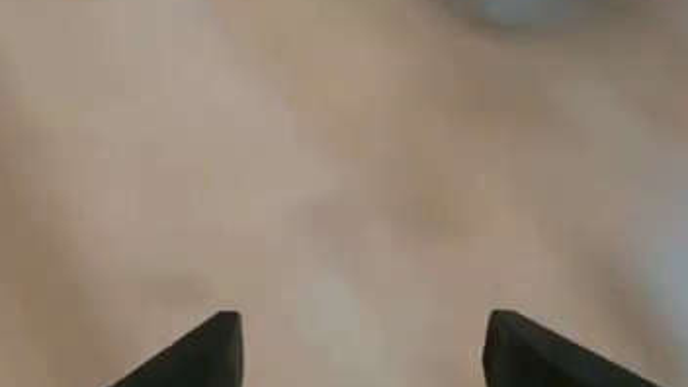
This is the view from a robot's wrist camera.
Operator: Which of these is closer to the viewer: the point at (352, 356) or the point at (255, 53)?
Robot: The point at (352, 356).
Operator: Quick one: the point at (14, 358) or the point at (497, 18), which is farther out from the camera?
Robot: The point at (497, 18).
Operator: how far away is the point at (550, 319) from the camera in this shot
Robot: 8.7in.
Operator: Who's closer to the camera, the point at (370, 131) or the point at (567, 376)?
Robot: The point at (567, 376).
Operator: The point at (255, 53) to the point at (370, 131), how far?
Robot: 2.3in.
